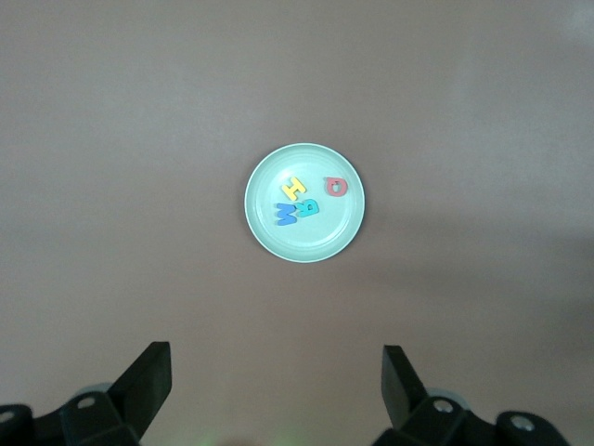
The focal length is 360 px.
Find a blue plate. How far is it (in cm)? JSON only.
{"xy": [303, 192], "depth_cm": 61.6}
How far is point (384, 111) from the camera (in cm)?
59.7
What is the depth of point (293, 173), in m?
0.611
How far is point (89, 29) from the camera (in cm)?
58.4
